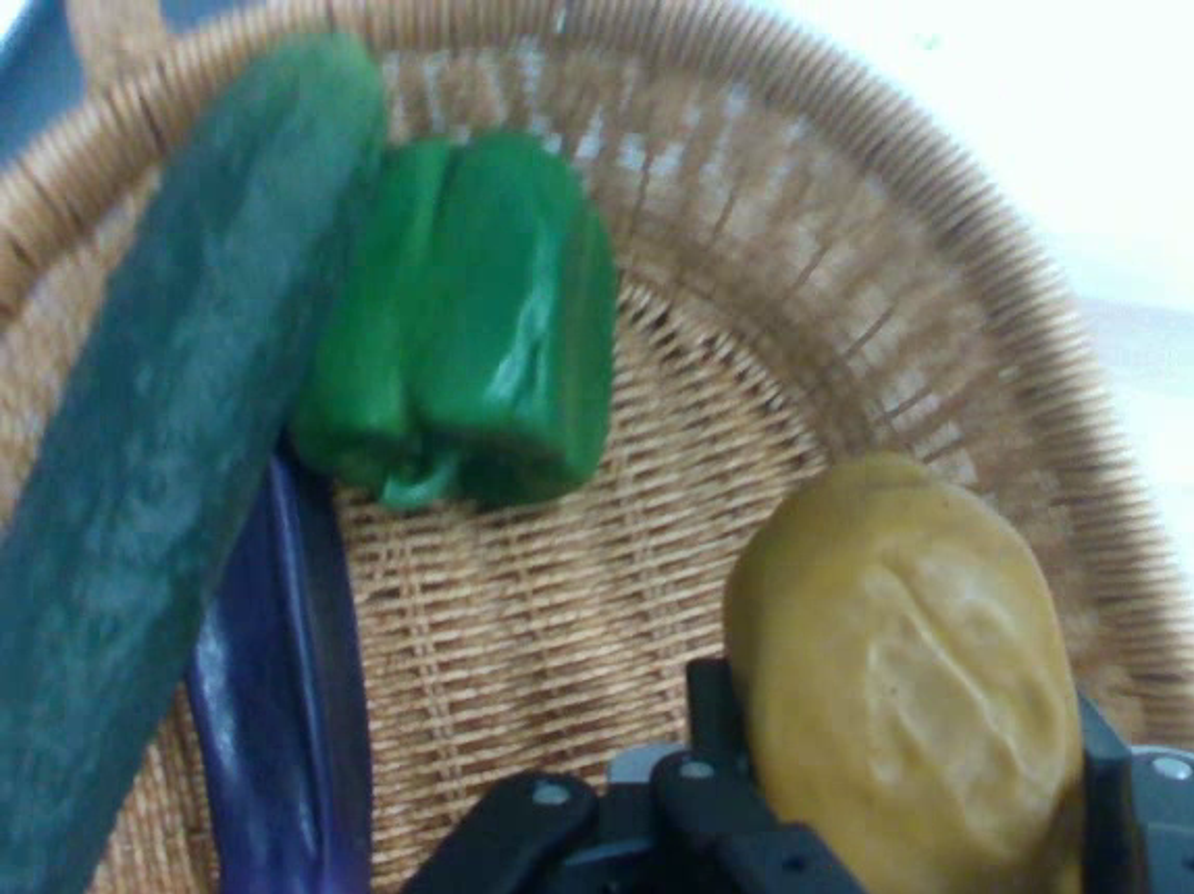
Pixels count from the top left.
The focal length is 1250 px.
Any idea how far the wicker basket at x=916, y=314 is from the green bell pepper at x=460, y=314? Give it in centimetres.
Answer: 10.6 cm
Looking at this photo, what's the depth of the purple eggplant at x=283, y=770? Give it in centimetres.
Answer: 28.4 cm
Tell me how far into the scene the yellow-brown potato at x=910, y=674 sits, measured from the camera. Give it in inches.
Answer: 5.7 in
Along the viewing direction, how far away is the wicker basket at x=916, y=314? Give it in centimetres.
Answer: 29.6 cm
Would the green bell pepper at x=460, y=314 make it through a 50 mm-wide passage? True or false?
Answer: false
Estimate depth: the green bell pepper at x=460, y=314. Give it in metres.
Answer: 0.271 m
